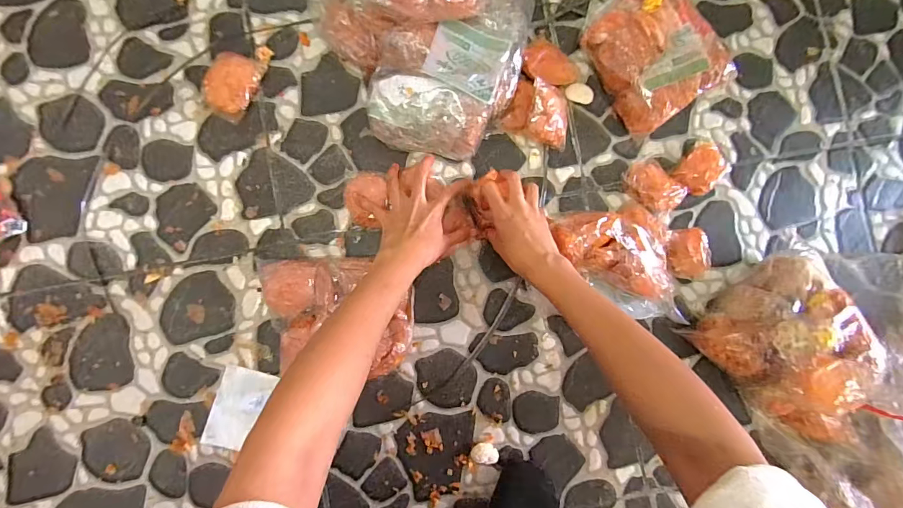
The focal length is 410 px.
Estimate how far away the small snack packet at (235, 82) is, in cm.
52.0
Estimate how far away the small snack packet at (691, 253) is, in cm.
55.4
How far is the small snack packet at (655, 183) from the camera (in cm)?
55.5
